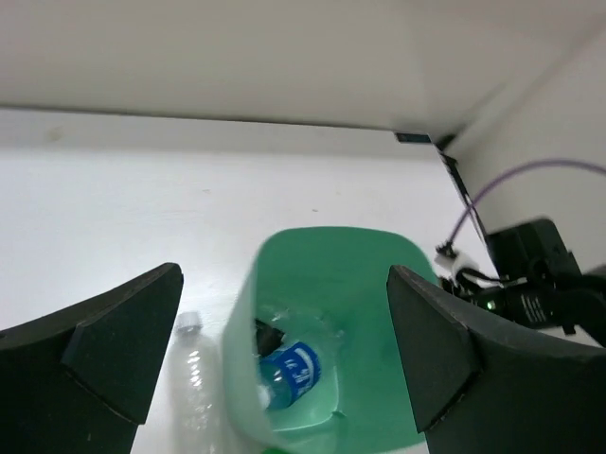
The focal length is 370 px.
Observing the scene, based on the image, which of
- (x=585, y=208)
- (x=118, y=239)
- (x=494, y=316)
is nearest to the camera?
(x=494, y=316)

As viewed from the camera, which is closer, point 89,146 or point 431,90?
point 89,146

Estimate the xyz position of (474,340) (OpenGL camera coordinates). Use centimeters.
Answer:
(3.7, -2.3, -7.7)

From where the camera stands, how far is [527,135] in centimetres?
80.6

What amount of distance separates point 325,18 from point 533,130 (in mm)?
527

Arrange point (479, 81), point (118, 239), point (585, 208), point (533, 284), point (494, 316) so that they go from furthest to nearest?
point (479, 81) > point (585, 208) > point (118, 239) > point (533, 284) > point (494, 316)

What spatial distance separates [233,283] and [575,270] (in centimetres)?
44.3

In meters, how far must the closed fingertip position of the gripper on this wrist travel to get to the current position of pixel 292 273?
0.34

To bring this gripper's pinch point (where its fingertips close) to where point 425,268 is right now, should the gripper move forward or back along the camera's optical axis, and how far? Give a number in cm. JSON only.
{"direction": "forward", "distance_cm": 26.0}

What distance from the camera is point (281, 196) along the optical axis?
69.7 centimetres

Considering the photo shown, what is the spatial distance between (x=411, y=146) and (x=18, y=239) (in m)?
0.79

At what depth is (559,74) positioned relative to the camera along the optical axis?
0.74 meters

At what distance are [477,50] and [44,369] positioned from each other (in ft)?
2.75

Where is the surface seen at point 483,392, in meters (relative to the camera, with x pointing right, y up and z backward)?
(0.037, -0.032, -0.073)

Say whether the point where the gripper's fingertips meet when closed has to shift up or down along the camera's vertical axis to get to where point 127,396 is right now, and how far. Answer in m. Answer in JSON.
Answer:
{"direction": "down", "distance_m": 0.031}

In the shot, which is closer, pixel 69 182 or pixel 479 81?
pixel 69 182

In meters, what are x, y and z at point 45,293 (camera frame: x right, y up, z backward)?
(-0.339, -0.086, -0.499)

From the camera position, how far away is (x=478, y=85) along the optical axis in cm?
80.4

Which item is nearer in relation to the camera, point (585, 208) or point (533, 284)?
point (533, 284)

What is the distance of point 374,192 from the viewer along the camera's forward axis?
0.78m

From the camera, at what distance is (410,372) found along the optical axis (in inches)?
4.72

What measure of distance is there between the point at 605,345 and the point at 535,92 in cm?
65.5

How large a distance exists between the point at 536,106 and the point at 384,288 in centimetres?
61.6

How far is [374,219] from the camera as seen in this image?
2.447 ft

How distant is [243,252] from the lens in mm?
621

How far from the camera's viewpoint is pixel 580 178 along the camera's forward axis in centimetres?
70.9

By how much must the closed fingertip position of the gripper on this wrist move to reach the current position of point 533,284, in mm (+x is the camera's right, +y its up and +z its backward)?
(255, -40, -238)
